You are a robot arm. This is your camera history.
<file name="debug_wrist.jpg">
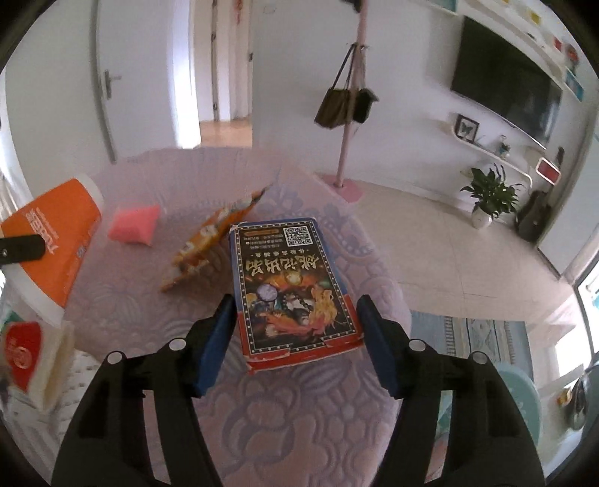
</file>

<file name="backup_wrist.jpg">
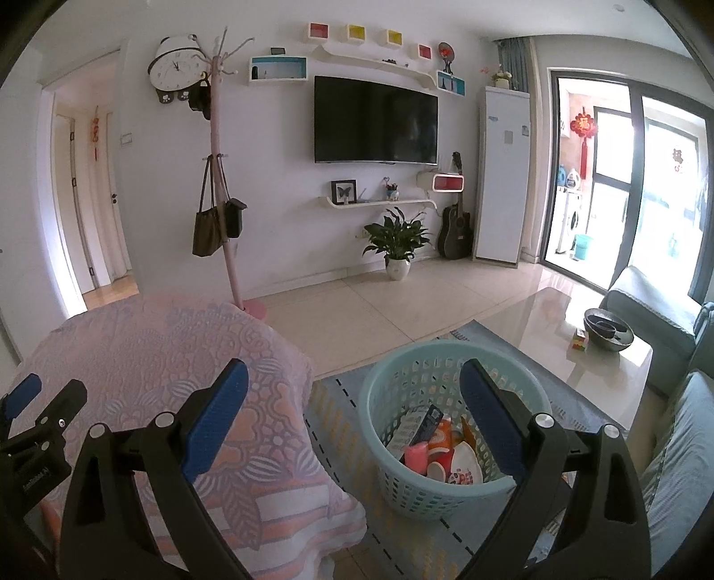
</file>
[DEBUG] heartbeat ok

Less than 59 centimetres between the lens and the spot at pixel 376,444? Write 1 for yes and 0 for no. 1
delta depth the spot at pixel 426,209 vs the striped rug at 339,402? Close to 162.3 centimetres.
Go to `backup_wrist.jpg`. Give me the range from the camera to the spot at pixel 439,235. 242.1 centimetres.
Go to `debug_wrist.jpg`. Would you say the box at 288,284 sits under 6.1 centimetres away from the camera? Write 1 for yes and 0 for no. 0
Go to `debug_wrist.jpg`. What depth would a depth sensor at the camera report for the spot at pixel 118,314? About 14.0 centimetres from the camera.
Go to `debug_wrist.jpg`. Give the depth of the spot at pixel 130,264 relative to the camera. Maybe 17.5 centimetres.
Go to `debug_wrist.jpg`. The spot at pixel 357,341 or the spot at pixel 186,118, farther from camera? The spot at pixel 186,118 is deeper.
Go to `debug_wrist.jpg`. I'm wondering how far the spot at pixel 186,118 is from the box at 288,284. The distance is about 225.6 centimetres.
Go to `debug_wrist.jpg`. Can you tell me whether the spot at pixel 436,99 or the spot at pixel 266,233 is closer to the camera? The spot at pixel 266,233 is the nearer one.
